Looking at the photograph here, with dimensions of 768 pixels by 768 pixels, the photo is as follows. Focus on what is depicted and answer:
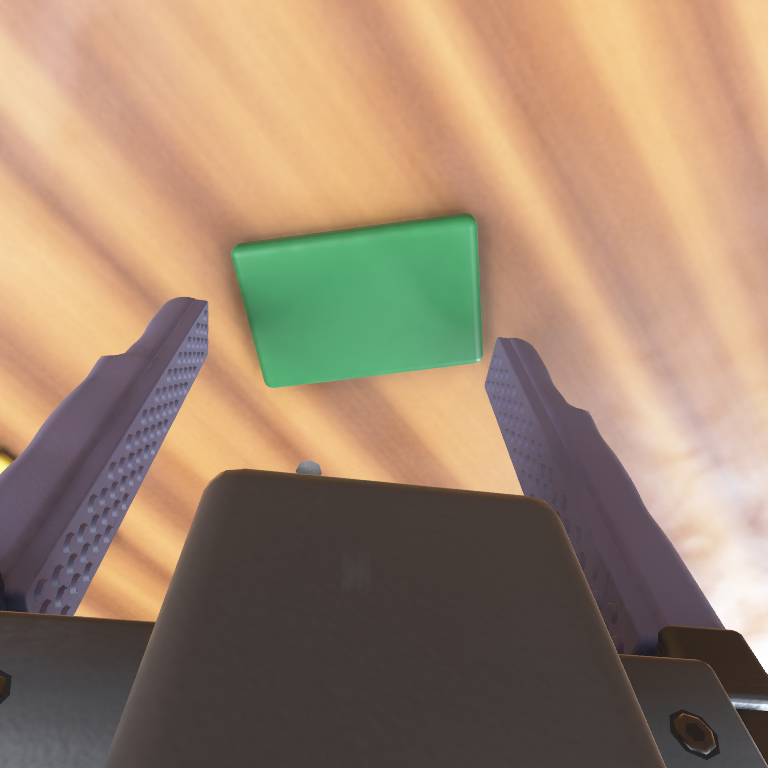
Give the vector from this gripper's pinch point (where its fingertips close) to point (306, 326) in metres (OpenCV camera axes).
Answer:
(-0.015, -0.006, 0.011)

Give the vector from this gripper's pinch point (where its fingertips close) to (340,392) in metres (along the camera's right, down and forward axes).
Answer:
(-0.006, 0.014, 0.033)

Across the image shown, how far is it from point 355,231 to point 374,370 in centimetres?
4.5

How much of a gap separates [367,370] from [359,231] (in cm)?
4.4

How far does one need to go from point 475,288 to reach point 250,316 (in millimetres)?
68

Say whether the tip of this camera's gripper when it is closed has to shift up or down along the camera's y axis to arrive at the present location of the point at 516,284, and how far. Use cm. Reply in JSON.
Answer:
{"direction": "up", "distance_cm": 2.0}

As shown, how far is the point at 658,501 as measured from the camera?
23.0 cm

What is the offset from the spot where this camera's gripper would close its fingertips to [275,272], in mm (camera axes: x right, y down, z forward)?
(-23, -21, 2)

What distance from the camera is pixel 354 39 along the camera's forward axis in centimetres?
14.8

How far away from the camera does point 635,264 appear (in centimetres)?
18.0

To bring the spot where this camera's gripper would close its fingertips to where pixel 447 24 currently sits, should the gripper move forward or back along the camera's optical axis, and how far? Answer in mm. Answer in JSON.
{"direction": "back", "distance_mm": 21}

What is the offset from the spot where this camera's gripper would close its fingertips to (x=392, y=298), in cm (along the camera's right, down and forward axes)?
(1.2, -1.4, 0.7)

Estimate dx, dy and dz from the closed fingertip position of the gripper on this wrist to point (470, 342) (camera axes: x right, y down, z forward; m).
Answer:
(0.036, -0.002, 0.015)

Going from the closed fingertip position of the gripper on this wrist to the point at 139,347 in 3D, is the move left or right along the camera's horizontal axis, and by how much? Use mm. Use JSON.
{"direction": "left", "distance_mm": 46}

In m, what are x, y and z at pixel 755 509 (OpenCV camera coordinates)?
(0.148, 0.050, 0.233)

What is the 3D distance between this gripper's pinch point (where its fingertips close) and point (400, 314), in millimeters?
20

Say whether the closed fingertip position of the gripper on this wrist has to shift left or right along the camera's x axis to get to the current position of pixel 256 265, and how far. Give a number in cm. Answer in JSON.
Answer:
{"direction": "left", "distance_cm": 2.8}

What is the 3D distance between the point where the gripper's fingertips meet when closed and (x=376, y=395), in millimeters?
37

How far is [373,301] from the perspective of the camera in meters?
0.18

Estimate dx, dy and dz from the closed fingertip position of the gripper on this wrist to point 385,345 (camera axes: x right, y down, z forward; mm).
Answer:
(9, -1, 15)
